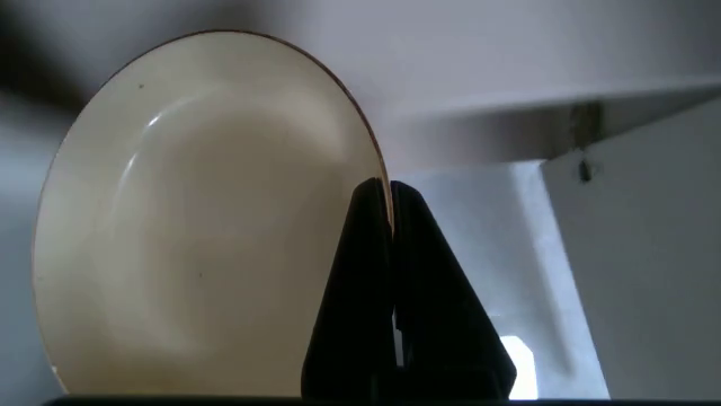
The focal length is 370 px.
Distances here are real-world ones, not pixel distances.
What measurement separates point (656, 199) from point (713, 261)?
6.7cm

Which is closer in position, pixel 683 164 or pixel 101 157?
pixel 101 157

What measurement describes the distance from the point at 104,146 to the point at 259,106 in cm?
8.1

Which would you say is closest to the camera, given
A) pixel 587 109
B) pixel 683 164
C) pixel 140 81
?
pixel 140 81

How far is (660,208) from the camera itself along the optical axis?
1.046 feet

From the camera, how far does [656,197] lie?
32.1 cm

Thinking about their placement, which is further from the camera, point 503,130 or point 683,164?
point 503,130

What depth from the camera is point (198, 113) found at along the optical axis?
0.187 meters

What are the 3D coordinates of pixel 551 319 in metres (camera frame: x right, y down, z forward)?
(0.337, 0.206, 0.640)

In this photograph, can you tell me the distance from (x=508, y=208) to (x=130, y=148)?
59.8cm

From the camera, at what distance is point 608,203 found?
397 millimetres

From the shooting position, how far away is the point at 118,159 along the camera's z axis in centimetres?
18.7

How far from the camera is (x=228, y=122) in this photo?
7.34 inches

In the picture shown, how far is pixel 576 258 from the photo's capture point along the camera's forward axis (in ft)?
1.626

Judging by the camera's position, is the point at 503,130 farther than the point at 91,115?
Yes

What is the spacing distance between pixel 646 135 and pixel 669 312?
163 mm

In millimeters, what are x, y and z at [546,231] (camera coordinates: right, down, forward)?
(329, 52, 642)

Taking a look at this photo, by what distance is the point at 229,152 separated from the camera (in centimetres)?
18.6

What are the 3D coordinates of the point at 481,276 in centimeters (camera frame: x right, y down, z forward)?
(21.6, 13.2, 64.9)

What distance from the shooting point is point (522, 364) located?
0.649 meters

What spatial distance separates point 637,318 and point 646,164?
171 mm

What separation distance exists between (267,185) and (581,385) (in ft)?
2.324

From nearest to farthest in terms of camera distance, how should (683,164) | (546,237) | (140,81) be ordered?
(140,81) → (683,164) → (546,237)
